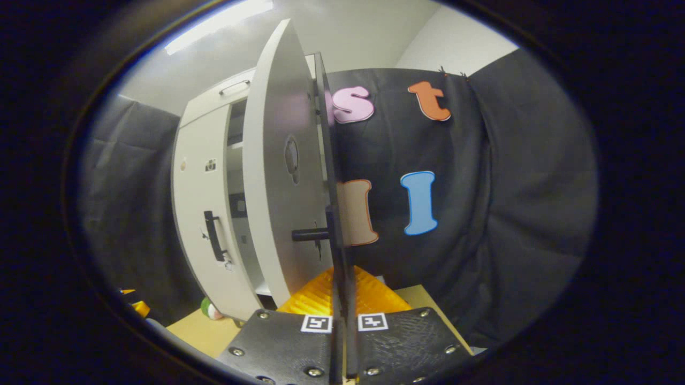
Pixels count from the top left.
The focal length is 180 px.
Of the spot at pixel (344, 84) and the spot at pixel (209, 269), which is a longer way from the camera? the spot at pixel (344, 84)
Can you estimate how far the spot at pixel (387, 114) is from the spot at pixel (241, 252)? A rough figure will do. 953 mm
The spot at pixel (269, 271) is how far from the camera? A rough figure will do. 91 mm
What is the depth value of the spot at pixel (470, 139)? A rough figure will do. 600 mm
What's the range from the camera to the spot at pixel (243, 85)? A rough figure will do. 298 mm
